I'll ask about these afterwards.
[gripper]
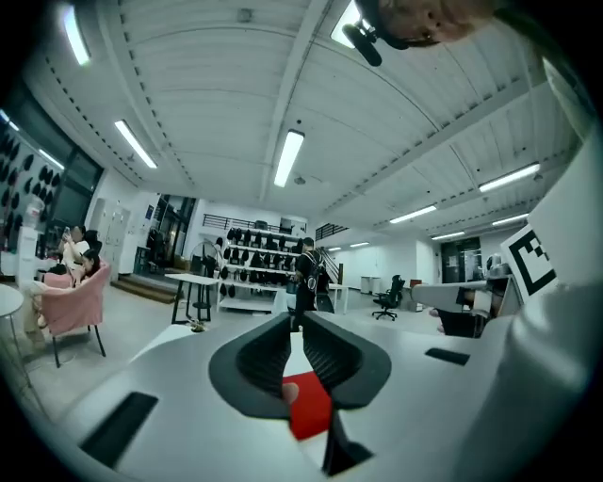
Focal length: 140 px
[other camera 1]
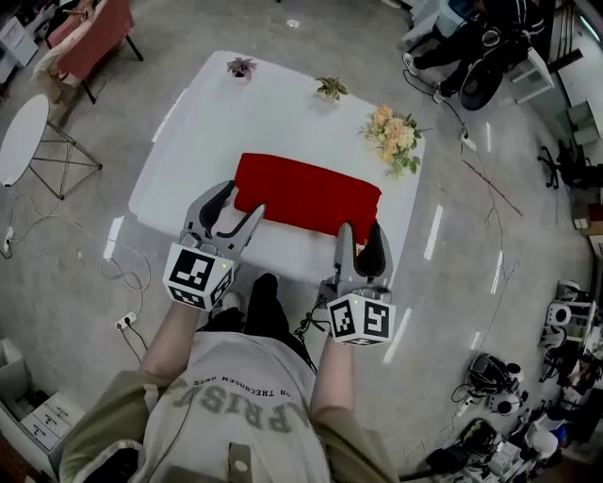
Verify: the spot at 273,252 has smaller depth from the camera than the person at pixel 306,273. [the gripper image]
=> no
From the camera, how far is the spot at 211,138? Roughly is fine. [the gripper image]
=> 6 feet
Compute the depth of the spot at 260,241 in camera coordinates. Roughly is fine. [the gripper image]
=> 10 feet
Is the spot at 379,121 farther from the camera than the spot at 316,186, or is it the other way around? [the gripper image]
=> the spot at 316,186
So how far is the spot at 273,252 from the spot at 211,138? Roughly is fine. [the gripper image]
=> 8 feet
